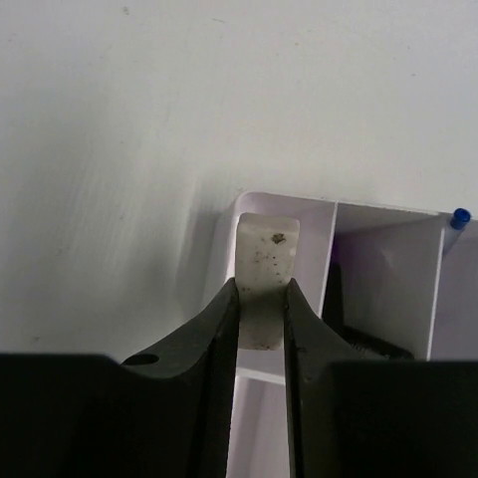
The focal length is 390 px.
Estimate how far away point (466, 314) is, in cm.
21.5
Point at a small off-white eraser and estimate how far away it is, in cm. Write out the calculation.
Position in the image: (266, 238)
Edge pixels: (235, 279), (286, 285)
Size in the image = sqrt((286 - 235)**2 + (285 - 279)**2) = 51 px
Actual size ~ 1.7 cm
Depth = focal length * actual size / size in the image = 390 * 1.7 / 51 = 13.0 cm
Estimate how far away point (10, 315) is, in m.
0.231
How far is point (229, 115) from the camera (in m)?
0.282
